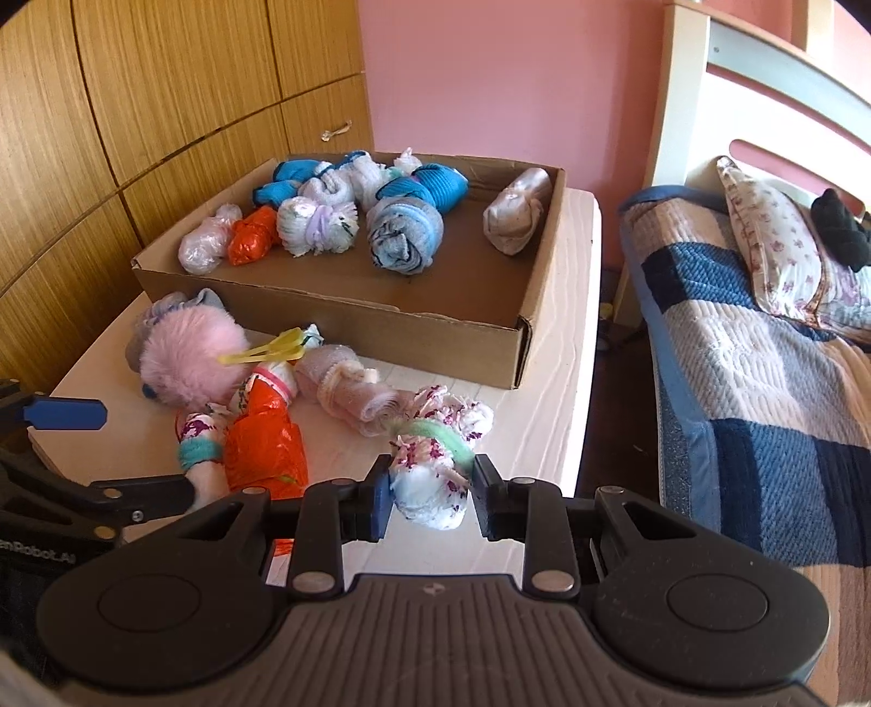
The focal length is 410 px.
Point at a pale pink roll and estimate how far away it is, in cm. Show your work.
Position in the image: (354, 397)
Edges: (328, 414), (364, 366)
Apparent span = sqrt((364 - 328)**2 + (414 - 366)**2) = 60 px
Physical span ~ 2.9 cm
Depth = focal length * physical span / apparent span = 410 * 2.9 / 60 = 19.8 cm
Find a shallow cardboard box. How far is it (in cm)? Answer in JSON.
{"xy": [468, 343], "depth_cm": 19.8}
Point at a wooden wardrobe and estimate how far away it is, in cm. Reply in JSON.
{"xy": [164, 109], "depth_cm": 33.7}
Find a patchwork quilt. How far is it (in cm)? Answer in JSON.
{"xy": [762, 381], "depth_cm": 36.7}
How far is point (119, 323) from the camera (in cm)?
28.9
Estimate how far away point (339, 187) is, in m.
0.317
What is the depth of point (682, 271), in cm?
50.7
